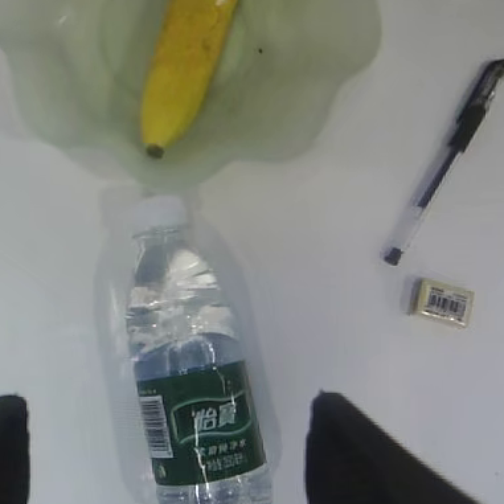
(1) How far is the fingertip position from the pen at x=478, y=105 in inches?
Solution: The pen at x=478, y=105 lies roughly 14.4 inches from the fingertips.
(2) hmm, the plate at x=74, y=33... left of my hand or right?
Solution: Measured against the claw, the plate at x=74, y=33 lies left.
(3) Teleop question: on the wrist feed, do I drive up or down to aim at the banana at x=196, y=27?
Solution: In the wrist camera image, pointing straight at the banana at x=196, y=27 requires the gripper to move up.
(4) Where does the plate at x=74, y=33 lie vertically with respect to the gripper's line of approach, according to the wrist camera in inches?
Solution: Relative to where the jaws point in the wrist view, the plate at x=74, y=33 is 2.5 inches up.
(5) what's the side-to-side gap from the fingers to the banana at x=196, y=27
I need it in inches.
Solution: Centering the tool tip on the banana at x=196, y=27 calls for a sideways translation of 0.7 inches right.
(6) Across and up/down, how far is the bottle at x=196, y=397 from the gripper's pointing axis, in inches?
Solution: To center the bottle at x=196, y=397 on the tool axis, the gripper moves 0.6 inches right and 4.0 inches down.
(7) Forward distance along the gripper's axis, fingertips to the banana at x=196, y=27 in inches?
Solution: The along-axis distance from the fingertips to the banana at x=196, y=27 works out to 11.4 inches.
